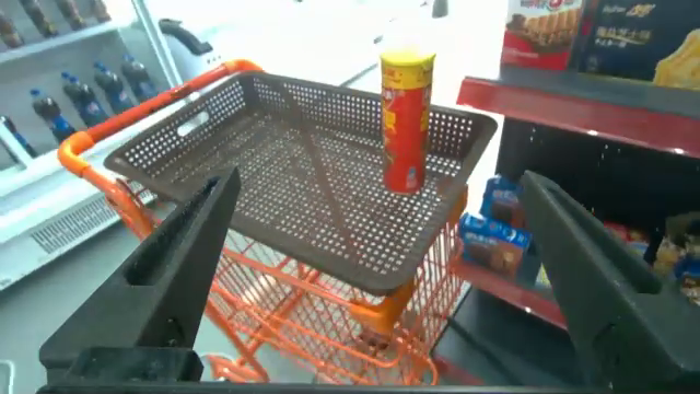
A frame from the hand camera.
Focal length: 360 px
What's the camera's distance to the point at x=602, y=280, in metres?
Somewhere near 0.082 metres.

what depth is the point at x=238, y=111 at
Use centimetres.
Around 76.5 centimetres.

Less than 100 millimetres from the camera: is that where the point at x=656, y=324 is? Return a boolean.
true

